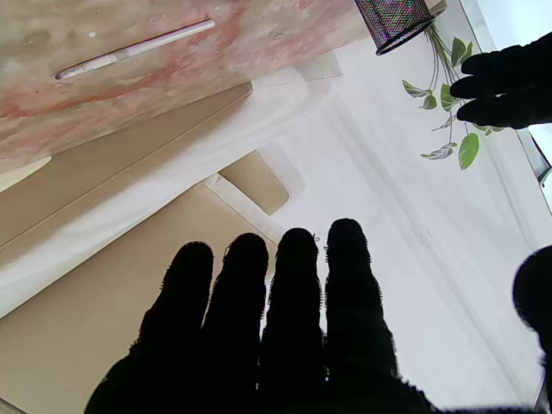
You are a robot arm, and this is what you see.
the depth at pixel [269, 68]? 0.600 m.
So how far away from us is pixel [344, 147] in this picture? 0.726 m.
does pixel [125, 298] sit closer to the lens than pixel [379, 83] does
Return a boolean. True
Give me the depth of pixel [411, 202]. 0.783 m.
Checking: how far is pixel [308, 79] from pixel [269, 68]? 0.149 m.
